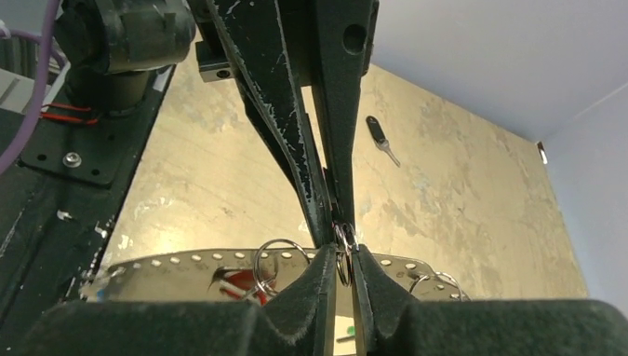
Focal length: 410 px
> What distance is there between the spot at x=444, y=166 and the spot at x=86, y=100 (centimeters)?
48.4
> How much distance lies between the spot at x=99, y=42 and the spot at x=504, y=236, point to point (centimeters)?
58.2
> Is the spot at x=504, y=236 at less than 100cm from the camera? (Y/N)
Y.
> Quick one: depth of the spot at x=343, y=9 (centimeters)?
12.0
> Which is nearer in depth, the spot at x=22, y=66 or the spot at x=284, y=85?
spot at x=284, y=85
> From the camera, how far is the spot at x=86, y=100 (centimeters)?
38.4
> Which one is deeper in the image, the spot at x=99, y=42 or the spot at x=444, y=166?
spot at x=444, y=166
